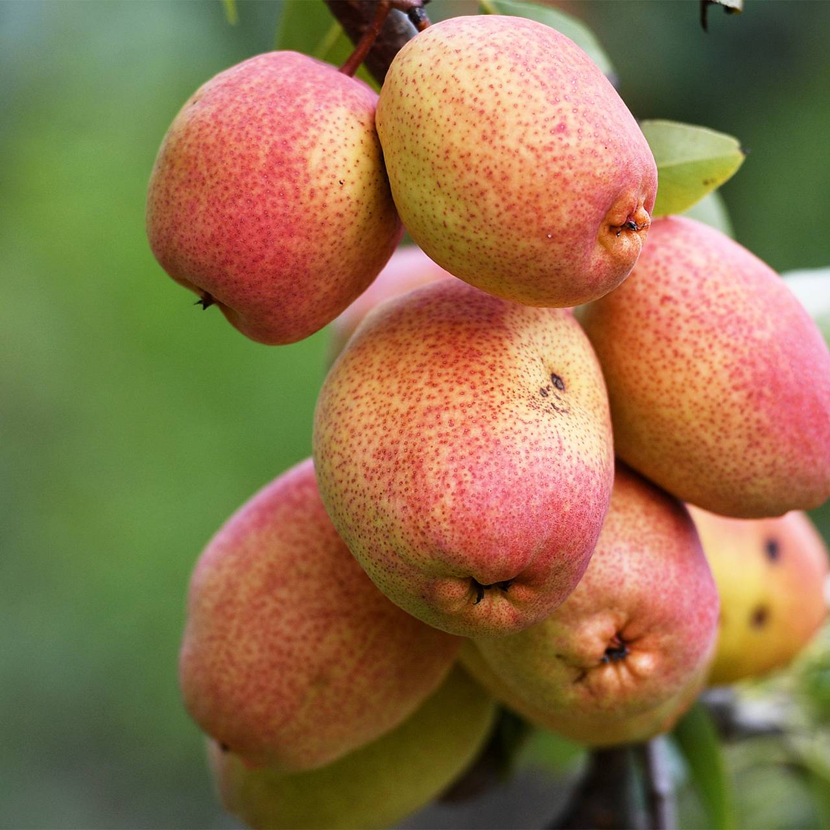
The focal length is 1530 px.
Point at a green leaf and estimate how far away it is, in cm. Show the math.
Location: (689, 163)
Edges: (654, 206), (731, 135)
Size in the image = √((731 - 654)² + (206 - 135)²) = 105 px
Physical size ≈ 2.4 cm
Depth = focal length × physical size / size in the image = 1530 × 2.4 / 105 = 35.0 cm
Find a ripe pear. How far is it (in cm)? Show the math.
Location: (465, 456)
Edges: (441, 280), (495, 633)
Size in the image = √((495 - 441)² + (633 - 280)²) = 357 px
Physical size ≈ 7.3 cm
Depth = focal length × physical size / size in the image = 1530 × 7.3 / 357 = 31.3 cm
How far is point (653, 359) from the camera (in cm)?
34.6
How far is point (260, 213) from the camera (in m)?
0.308
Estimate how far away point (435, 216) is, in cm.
30.5
